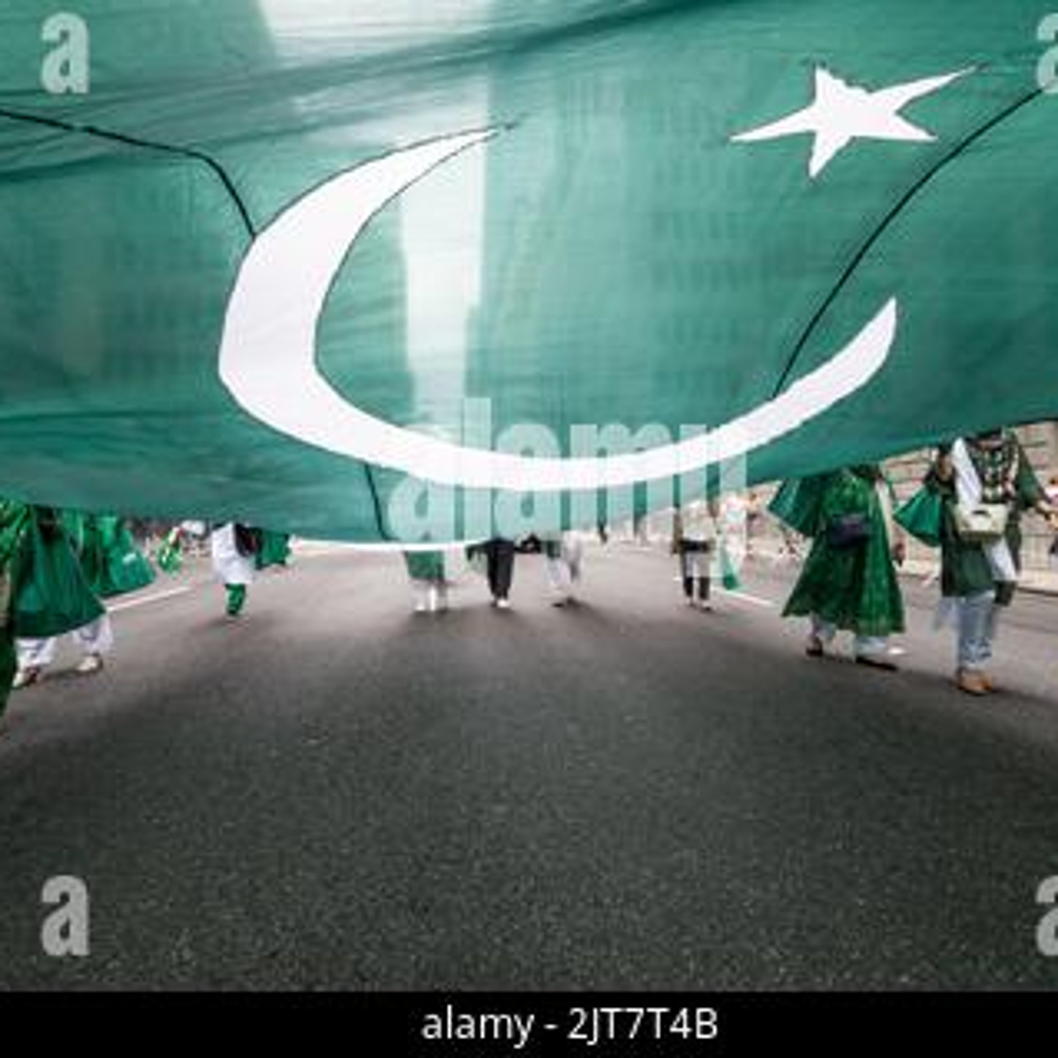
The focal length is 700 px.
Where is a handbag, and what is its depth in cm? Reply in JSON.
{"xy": [51, 588], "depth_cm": 345.4}
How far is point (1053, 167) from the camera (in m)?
1.885
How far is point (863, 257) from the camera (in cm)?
211.9
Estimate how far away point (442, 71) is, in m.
1.678
